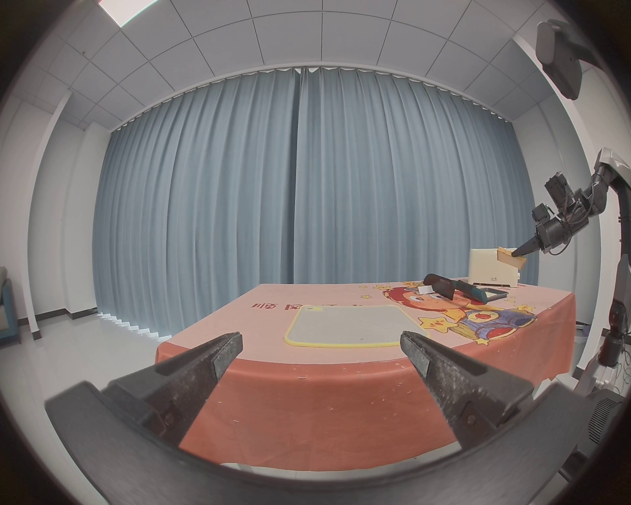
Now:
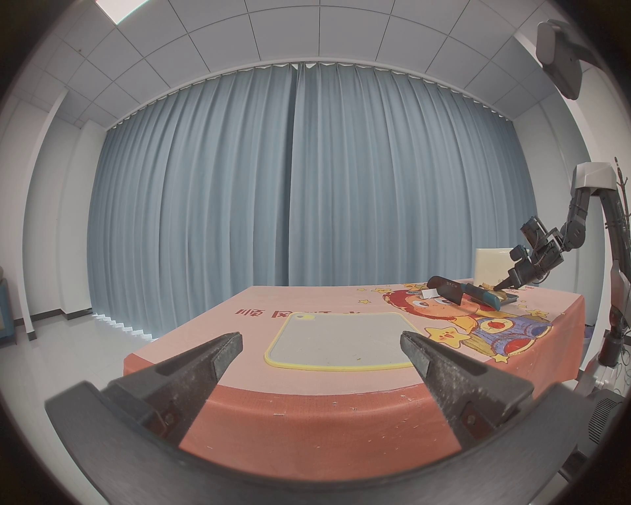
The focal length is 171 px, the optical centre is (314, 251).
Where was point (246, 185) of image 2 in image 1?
[252, 187]
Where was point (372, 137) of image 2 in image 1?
[373, 141]
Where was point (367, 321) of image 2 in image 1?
[368, 312]
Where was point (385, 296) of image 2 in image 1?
[385, 292]
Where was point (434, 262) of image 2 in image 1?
[433, 262]
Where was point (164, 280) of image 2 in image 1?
[171, 280]
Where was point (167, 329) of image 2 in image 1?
[175, 327]
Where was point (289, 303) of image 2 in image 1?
[299, 298]
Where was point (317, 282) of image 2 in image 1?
[321, 281]
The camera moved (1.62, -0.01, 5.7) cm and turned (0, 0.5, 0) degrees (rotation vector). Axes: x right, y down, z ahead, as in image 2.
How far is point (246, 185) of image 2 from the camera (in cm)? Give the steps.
Match in image 1: (252, 187)
Lens distortion: small
Without the rotation = (252, 187) rotated by (0, -0.5, 0) degrees = (250, 187)
Disparity in x = 250 - 246 = 4 px, too small to triangulate
Depth ≈ 120.8 cm
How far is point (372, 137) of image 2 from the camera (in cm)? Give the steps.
Match in image 1: (373, 141)
Lens distortion: too large to triangulate
Depth ≈ 120.6 cm
